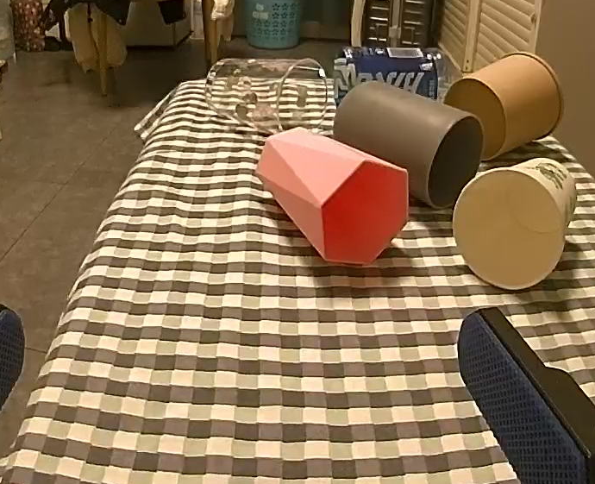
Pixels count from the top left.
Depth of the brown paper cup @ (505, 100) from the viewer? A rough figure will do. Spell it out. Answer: forty-one centimetres
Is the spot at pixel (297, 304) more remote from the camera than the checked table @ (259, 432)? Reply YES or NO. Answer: YES
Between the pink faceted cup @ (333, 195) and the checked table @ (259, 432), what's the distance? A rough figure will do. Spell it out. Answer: thirteen centimetres
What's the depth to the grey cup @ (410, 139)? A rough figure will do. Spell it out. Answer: thirty-five centimetres
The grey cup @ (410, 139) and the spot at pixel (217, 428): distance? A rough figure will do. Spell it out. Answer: twenty-three centimetres
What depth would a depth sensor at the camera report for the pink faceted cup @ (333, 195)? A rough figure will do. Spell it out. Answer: twenty-nine centimetres
